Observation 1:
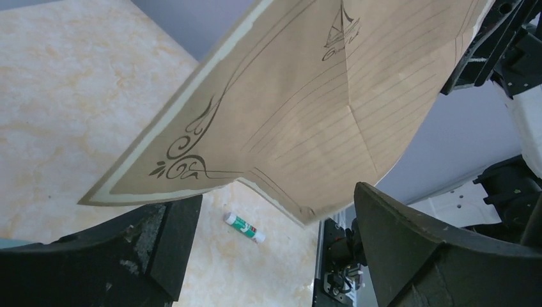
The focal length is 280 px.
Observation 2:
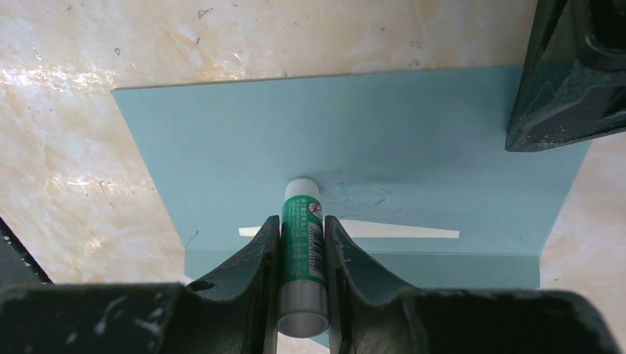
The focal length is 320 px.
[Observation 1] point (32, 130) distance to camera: 35.6 cm
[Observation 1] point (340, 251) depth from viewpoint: 61.1 cm
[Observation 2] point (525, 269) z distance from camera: 18.6 cm
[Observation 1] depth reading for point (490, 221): 45.2 cm
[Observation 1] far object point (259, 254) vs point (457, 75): point (259, 254)
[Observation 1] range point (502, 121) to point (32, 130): 94.9 cm
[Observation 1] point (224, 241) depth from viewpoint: 47.1 cm
